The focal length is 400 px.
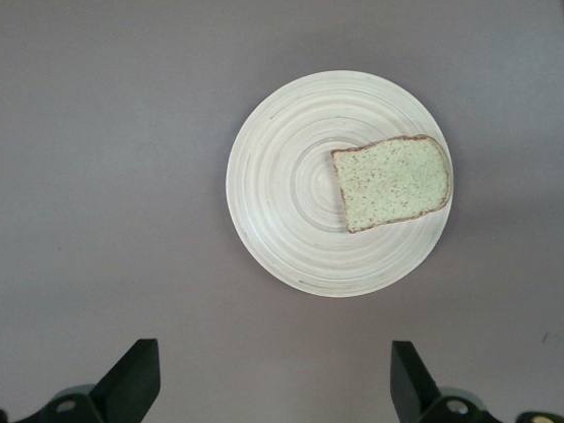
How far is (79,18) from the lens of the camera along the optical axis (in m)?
0.562

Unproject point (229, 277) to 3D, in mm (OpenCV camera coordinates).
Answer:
(-80, 100, 606)

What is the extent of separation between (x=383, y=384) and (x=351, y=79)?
1.512ft

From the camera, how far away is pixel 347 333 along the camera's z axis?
60.3 centimetres

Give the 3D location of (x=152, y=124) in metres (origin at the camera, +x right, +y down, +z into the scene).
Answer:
(-0.186, -0.125, 0.577)

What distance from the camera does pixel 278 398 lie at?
0.629 metres

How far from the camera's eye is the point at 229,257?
602mm

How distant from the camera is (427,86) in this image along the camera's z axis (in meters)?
0.534

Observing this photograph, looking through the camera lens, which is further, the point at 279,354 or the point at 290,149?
the point at 279,354

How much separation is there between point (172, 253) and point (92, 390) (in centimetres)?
50.2

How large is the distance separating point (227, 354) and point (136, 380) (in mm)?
523

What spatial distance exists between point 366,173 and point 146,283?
0.373 m

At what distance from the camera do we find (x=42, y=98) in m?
0.586

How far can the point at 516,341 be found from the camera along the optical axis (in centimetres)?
57.6

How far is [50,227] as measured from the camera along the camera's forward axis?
24.31 inches

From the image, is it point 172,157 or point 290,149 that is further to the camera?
point 172,157

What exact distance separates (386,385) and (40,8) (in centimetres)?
75.2

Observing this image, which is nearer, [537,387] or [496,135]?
[496,135]

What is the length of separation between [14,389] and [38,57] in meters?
0.536

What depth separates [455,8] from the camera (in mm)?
512

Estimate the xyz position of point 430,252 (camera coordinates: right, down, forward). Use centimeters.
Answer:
(21.9, 6.1, 57.0)
